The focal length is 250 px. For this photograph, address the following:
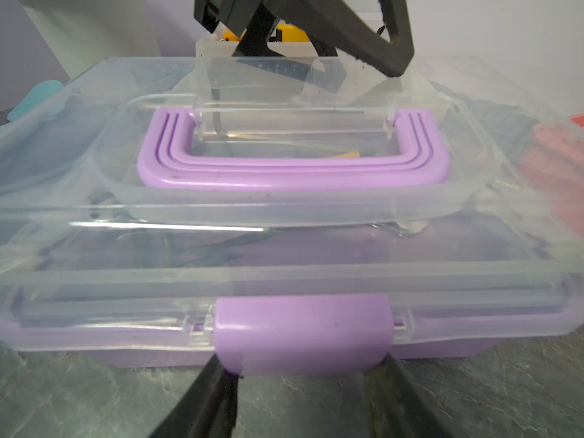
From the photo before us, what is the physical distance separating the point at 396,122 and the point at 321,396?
0.489ft

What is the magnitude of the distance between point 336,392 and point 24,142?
0.196 m

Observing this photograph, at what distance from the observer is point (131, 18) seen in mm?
345

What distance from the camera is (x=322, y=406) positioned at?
0.147 meters

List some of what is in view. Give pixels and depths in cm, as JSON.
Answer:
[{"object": "purple latch", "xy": [301, 329], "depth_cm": 6.4}]

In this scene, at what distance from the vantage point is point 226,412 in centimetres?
8.5

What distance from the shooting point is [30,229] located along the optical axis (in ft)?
0.297

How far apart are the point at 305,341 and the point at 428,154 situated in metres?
0.080

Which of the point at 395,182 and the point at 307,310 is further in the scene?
the point at 395,182

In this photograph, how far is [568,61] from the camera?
33.4cm

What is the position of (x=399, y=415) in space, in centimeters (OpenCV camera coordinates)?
(2.8, 4.8, 6.5)

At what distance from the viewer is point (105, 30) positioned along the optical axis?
13.15 inches

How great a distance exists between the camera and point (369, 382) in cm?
8.8

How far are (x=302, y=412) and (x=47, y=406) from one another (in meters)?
0.152

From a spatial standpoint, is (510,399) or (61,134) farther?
(510,399)

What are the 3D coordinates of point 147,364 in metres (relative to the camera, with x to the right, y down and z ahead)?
(-0.091, 0.086, 0.159)

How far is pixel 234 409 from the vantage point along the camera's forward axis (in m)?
0.093
